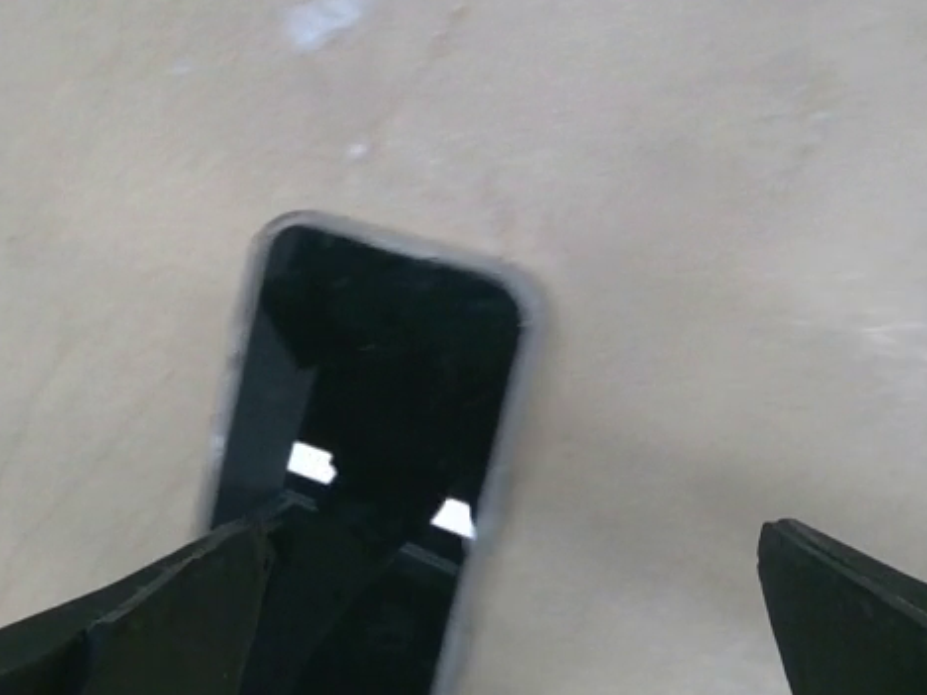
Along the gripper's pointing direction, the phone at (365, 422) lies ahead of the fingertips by 5.0cm.
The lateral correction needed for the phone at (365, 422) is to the left.
